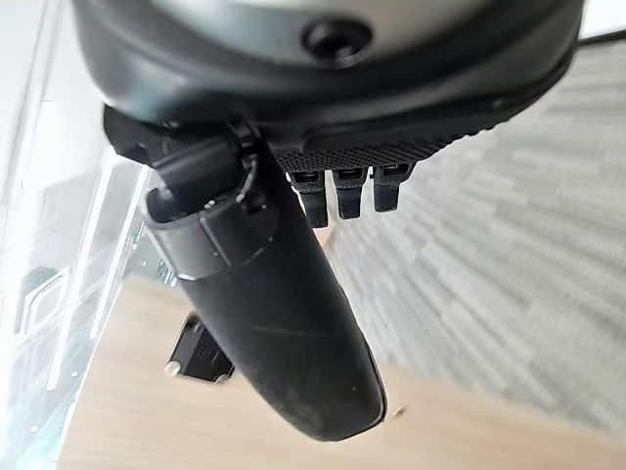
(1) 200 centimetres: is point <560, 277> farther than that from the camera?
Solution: no
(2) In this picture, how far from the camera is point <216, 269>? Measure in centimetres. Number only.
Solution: 6.1
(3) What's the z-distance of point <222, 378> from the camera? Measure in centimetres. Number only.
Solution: 15.8
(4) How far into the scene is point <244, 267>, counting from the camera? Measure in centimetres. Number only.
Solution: 6.1
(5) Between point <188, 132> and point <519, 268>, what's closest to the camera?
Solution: point <188, 132>
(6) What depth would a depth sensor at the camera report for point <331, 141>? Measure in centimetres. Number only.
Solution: 6.0
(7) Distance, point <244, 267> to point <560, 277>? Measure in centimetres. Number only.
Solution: 98.5
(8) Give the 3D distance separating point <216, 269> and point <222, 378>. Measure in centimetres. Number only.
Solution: 12.1
